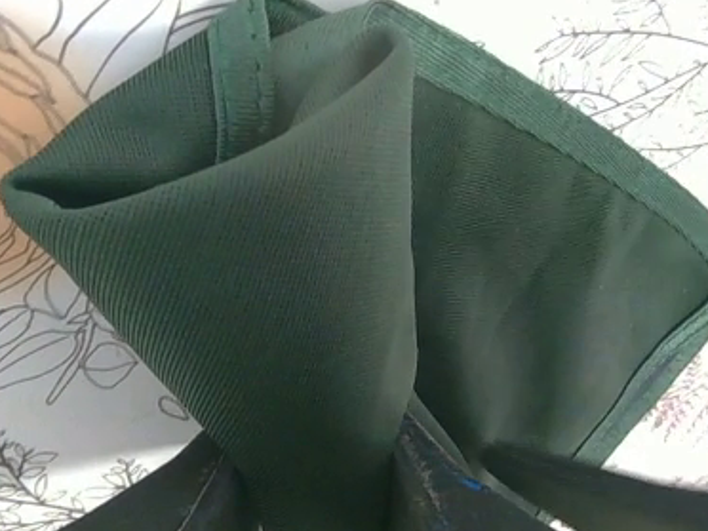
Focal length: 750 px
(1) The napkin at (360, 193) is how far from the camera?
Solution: 0.107 metres
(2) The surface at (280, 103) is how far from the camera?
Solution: 0.114 metres
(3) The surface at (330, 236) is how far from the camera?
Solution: 0.104 metres
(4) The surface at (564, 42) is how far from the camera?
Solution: 0.137 metres
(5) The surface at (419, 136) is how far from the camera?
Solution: 0.132 metres
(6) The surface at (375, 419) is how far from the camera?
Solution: 0.123 metres
